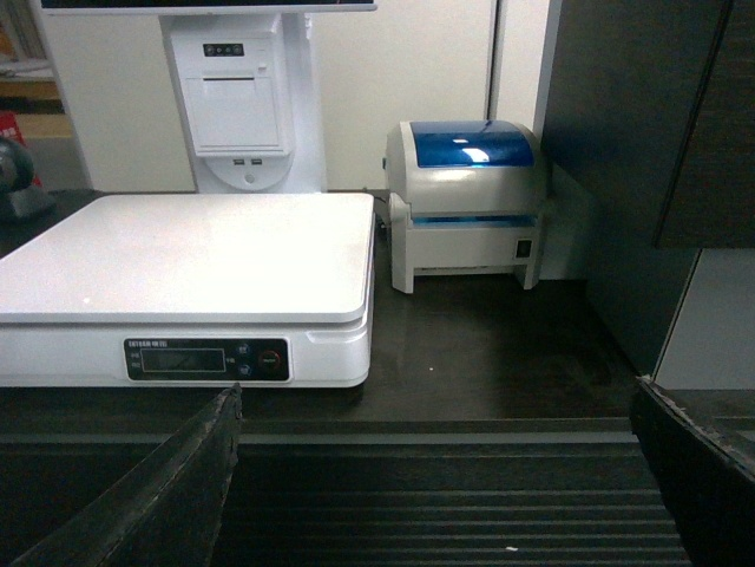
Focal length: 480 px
Give me the side offset to the white-and-blue printer seen at 467,182, measured from the fingertips.
a) left: 2.8 inches
b) right: 2.8 inches
b)
How far to go forward till I'm level with the white-and-blue printer seen at 467,182?
a) 16.3 inches
b) 7.4 inches
a)
